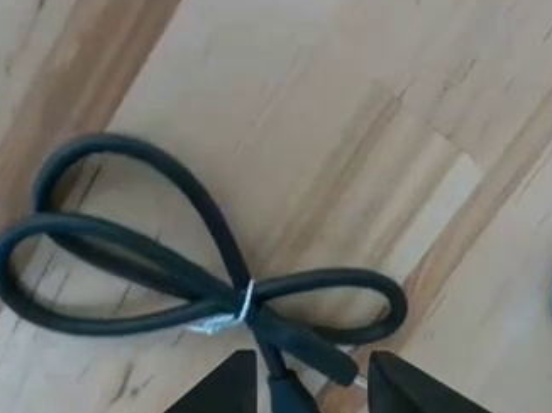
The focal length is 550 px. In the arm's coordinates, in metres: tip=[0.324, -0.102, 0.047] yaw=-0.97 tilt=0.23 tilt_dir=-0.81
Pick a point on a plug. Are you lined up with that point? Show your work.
Plug: pixel (295, 408)
Going straight down, the gripper lands at: (275, 325)
Gap right in the image ≈ 0.007 m
Gap up in the image ≈ -0.027 m
Image right, in the arm's axes = (cos(yaw), sin(yaw)) = (cos(-0.97), sin(-0.97)) = (0.565, -0.825)
Image up, in the arm's axes = (-sin(yaw), cos(yaw)) = (0.825, 0.565)
Move = gap right · image right + gap up · image up = 0.007 · (0.565, -0.825) + (-0.027) · (0.825, 0.565) = (-0.018, -0.021) m
Target = tip + move = (0.324, -0.102) + (-0.018, -0.021) = (0.306, -0.123) m
Length of the move = √((-0.018)² + (-0.021)²) = 0.028 m
Lined up (within 0.02 m)? 0.028 ≥ 0.02, so no
